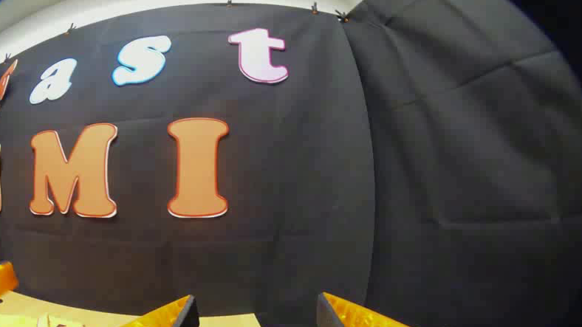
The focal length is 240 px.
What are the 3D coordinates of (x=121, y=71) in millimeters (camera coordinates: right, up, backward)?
(-504, 358, -552)

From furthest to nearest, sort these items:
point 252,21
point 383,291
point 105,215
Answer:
1. point 252,21
2. point 383,291
3. point 105,215

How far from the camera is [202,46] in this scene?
646 mm

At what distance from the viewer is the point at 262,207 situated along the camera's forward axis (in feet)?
2.09

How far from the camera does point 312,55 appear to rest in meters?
0.76

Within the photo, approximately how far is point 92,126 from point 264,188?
55.5 centimetres

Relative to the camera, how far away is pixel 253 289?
1.950 ft

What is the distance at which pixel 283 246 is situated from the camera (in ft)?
2.08

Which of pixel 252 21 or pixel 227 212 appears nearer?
pixel 227 212

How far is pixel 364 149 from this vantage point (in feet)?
2.33

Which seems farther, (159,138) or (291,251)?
(291,251)

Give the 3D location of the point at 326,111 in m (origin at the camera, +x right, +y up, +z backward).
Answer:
(0.113, 0.181, -0.711)

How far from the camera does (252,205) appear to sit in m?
0.63

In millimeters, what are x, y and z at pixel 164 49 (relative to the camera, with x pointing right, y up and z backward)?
(-380, 441, -605)

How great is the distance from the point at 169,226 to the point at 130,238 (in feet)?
0.41

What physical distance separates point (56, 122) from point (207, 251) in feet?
2.24

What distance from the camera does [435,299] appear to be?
0.46m

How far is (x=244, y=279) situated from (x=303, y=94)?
0.65 meters

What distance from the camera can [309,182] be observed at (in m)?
0.68

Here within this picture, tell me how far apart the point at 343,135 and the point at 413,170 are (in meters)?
0.24

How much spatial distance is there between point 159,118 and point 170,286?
0.55 m

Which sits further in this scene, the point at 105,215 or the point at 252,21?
the point at 252,21

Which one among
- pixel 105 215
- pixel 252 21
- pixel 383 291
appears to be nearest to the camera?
pixel 105 215
